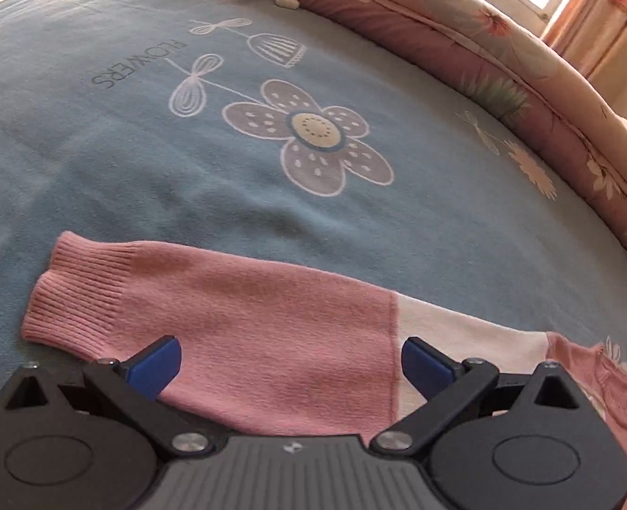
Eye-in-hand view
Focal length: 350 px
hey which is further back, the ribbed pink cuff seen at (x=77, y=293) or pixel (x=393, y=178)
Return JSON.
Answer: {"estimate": "pixel (x=393, y=178)"}
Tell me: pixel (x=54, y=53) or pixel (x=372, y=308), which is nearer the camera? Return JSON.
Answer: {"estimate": "pixel (x=372, y=308)"}
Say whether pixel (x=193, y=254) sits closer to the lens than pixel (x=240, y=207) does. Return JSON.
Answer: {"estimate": true}
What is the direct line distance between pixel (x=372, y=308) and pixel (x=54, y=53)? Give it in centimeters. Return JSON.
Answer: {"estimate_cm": 43.8}
